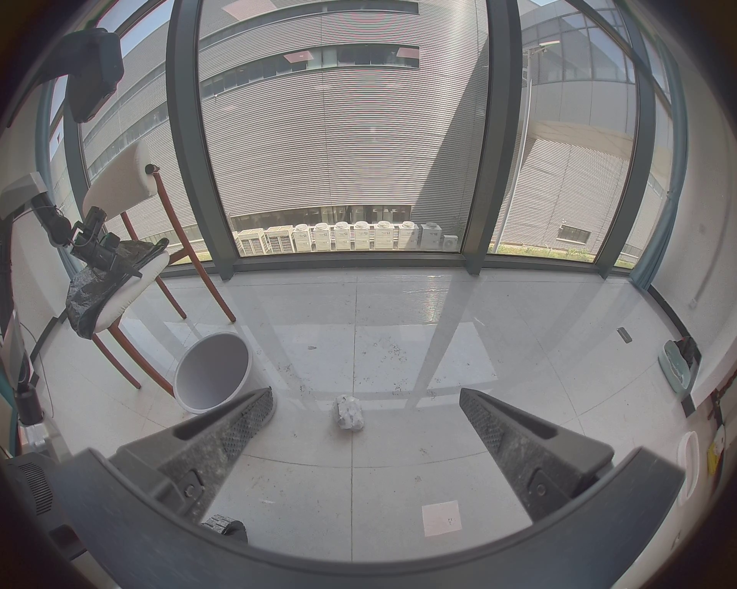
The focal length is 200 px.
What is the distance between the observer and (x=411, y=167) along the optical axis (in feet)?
2.716

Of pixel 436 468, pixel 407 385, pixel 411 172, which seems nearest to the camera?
pixel 436 468

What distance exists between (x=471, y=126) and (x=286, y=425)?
139.7 cm

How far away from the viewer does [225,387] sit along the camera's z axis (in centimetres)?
50.5

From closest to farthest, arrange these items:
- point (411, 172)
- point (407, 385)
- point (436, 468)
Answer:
point (436, 468), point (407, 385), point (411, 172)

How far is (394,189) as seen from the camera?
0.897m

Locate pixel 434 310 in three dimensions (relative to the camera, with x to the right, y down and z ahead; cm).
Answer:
(28.8, 6.3, 81.4)

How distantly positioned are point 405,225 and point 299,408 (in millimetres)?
956

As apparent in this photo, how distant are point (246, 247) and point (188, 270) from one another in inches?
21.68

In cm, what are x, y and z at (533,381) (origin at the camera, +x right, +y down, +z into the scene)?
(59.5, 30.6, 53.6)

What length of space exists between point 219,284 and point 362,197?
0.954 meters

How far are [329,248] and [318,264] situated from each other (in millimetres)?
116

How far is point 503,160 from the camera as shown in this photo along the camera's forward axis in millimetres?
651

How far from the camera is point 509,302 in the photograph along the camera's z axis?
0.832 meters

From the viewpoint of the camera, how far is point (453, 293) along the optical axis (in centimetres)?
89.5

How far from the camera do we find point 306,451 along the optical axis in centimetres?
44.1

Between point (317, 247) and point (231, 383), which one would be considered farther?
point (317, 247)

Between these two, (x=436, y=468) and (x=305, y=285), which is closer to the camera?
(x=436, y=468)

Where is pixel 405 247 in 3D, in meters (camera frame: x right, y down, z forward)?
(0.222, -0.271, 1.091)

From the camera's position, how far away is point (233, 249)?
1.062m

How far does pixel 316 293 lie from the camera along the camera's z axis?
921 millimetres

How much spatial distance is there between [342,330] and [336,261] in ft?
1.440
